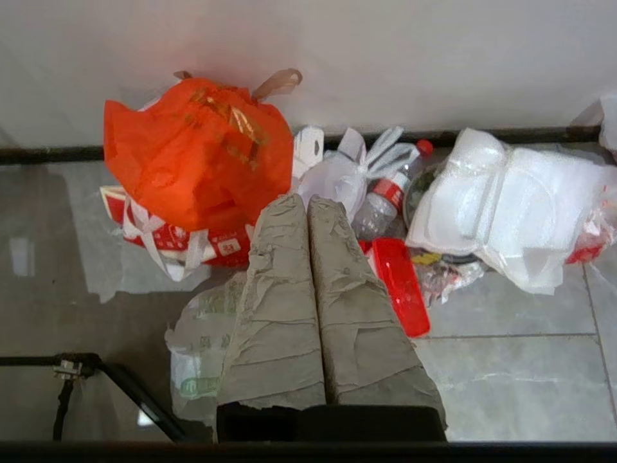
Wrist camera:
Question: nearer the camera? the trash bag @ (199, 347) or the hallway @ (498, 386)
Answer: The trash bag.

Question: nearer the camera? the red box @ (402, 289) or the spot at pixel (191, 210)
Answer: The spot at pixel (191, 210).

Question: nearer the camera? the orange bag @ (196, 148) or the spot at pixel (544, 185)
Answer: The orange bag @ (196, 148).

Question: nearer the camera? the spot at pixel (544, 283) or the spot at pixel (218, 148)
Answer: The spot at pixel (218, 148).

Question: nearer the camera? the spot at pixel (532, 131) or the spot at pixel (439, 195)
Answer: The spot at pixel (439, 195).

